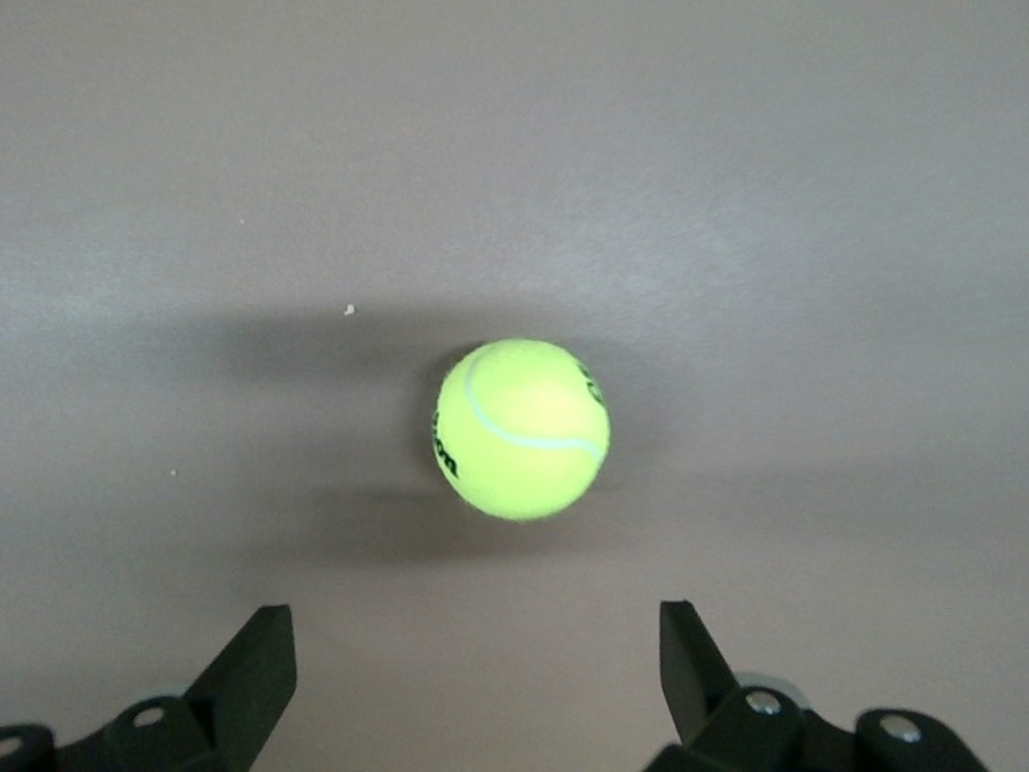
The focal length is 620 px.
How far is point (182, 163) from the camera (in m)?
0.262
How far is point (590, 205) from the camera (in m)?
0.266
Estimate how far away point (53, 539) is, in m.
0.281
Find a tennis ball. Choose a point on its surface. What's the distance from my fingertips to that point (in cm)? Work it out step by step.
Where the fingertips would meet: at (477, 615), depth ≈ 16.4 cm
Tennis ball: at (520, 422), depth ≈ 21.8 cm
Forward = object depth - fingertip depth = 21.8 - 16.4 = 5.4 cm
Right of the fingertips ≈ 1.1 cm
Down from the fingertips ≈ -4.8 cm
Total distance = sqrt(forward^2 + right^2 + down^2) = sqrt(5.4^2 + 1.1^2 + (-4.8)^2) = 7.3 cm
